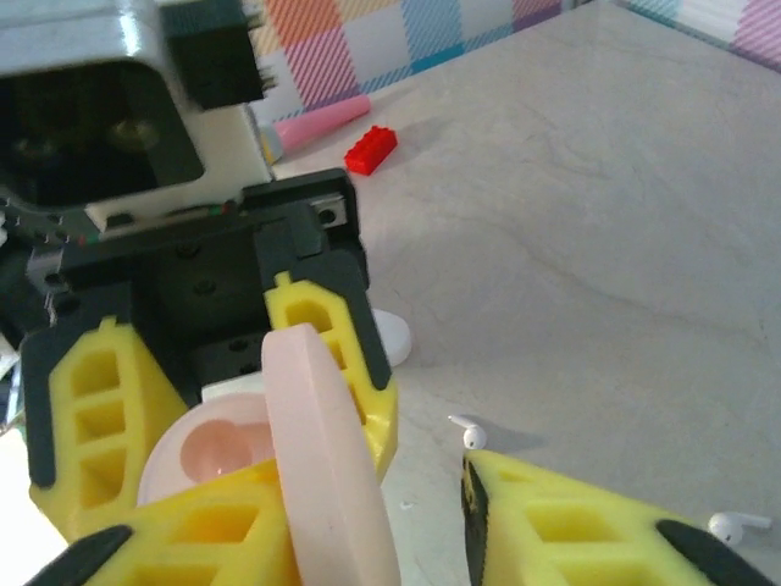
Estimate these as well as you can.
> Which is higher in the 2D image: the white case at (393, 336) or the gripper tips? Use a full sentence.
In the 2D image, the white case at (393, 336) appears higher than the gripper tips.
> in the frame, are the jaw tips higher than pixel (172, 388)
No.
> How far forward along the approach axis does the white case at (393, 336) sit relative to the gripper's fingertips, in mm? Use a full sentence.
The along-axis distance from the fingertips to the white case works out to 252 mm.
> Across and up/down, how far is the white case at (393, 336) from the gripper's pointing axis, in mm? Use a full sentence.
Move the gripper 4 mm to the right and 121 mm down.
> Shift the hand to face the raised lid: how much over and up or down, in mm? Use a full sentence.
The sideways and vertical offset from the gripper's axis to the raised lid is 10 mm to the left and 21 mm up.
